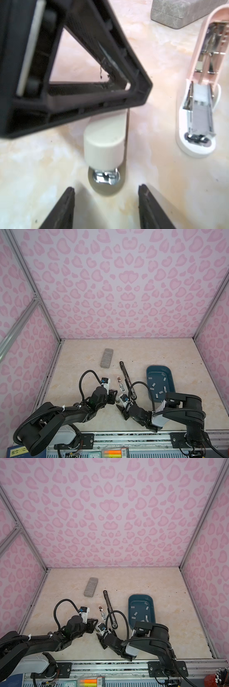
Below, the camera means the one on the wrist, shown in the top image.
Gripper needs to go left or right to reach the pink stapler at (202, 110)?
right
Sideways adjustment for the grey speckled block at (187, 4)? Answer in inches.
right: 5 in
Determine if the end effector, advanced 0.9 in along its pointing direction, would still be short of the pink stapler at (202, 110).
yes
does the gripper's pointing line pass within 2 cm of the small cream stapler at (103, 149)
no
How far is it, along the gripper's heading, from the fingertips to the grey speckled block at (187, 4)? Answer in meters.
about 0.20 m
